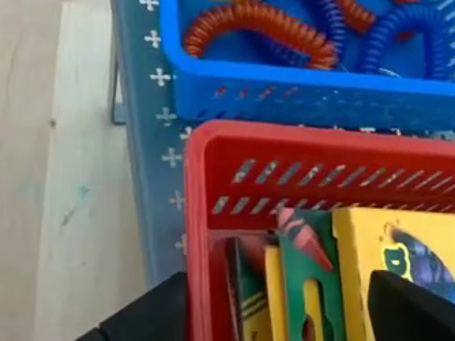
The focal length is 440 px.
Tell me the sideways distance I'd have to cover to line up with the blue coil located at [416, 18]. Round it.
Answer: 0.07 m to the right
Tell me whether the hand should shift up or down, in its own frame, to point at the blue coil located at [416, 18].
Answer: up
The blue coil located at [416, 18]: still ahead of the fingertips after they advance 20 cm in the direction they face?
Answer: no
